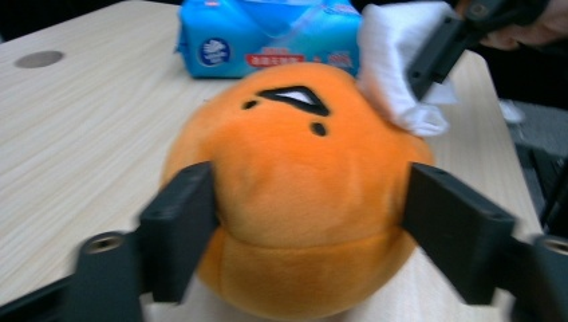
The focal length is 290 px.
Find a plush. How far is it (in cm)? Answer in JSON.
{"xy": [310, 244], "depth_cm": 8.0}
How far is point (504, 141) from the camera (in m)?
0.259
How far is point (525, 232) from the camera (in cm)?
18.9
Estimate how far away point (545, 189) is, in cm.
106.8
